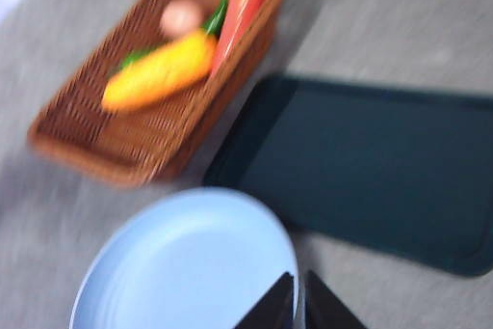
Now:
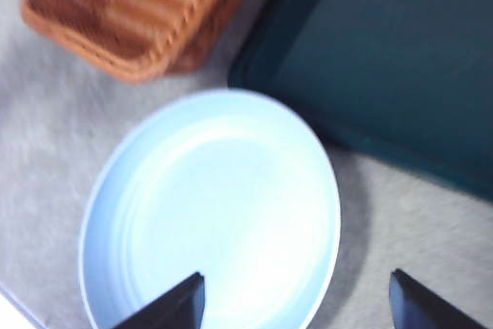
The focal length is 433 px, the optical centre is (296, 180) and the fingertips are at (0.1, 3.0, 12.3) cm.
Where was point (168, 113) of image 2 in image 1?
[153, 212]
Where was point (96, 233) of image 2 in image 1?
[85, 312]
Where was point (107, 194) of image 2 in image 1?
[96, 279]
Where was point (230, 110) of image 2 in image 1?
[206, 206]
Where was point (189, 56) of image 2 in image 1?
[170, 167]
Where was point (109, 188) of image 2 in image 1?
[98, 274]
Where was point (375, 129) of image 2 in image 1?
[322, 212]
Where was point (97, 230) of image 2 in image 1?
[86, 310]
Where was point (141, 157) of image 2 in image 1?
[126, 249]
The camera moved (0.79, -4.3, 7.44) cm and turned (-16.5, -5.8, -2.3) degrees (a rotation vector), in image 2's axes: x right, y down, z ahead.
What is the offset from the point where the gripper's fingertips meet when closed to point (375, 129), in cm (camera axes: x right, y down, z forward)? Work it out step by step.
Same point in image 1: (322, 212)
Lens distortion: small
With the camera's turn undone = (322, 212) rotated by (16.5, 5.8, 2.3) degrees = (369, 87)
Parallax in y = 87 − 129 = -42 px
Pixels from centre = 87 − 180 = -93 px
Depth = (focal length × move down − pixels from centre × move ahead) ÷ parallax = (433 × (-4.3) − (-93) × 7.44) ÷ (-42) = (-1861.9 − (-691.92)) ÷ (-42) = -1169.98 ÷ (-42) = 27.9 cm
Right of the camera = (x − centre x) × depth ÷ focal length = (375 − 296) × 27.9 ÷ 433 = 5.1 cm
Down from the camera = (y − centre y) × depth ÷ focal length = (129 − 180) × 27.9 ÷ 433 = -3.3 cm
Offset = (right, down, depth) − fingertips = (5.1, -3.3, 27.9) − (0.1, 3.0, 12.3) = (5.0, -6.3, 15.6) cm
Between the fingers? no
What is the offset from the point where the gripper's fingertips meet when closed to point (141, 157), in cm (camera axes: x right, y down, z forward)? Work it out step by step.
Same point in image 1: (126, 249)
Lens distortion: small
With the camera's turn undone = (126, 249) rotated by (16.5, 5.8, 2.3) degrees = (175, 117)
Parallax in y = 117 − 157 = -40 px
Pixels from centre = 117 − 180 = -63 px
Depth = (focal length × move down − pixels from centre × move ahead) ÷ parallax = (433 × (-4.3) − (-63) × 7.44) ÷ (-40) = (-1861.9 − (-468.72)) ÷ (-40) = -1393.18 ÷ (-40) = 34.8 cm
Right of the camera = (x − centre x) × depth ÷ focal length = (141 − 296) × 34.8 ÷ 433 = -12.5 cm
Down from the camera = (y − centre y) × depth ÷ focal length = (157 − 180) × 34.8 ÷ 433 = -1.8 cm
Offset = (right, down, depth) − fingertips = (-12.5, -1.8, 34.8) − (0.1, 3.0, 12.3) = (-12.6, -4.8, 22.5) cm
Between the fingers? no
